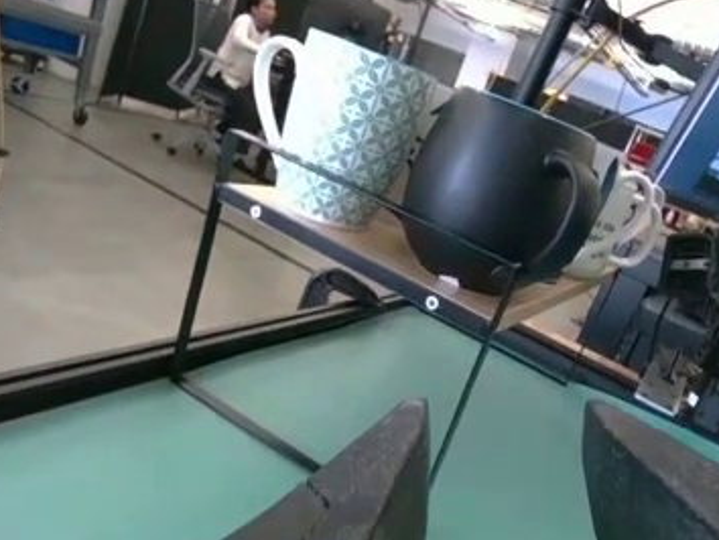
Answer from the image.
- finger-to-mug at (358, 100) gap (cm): 30.6
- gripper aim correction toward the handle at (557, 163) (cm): 4.7 right, 1.1 up
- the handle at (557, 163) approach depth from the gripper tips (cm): 26.1
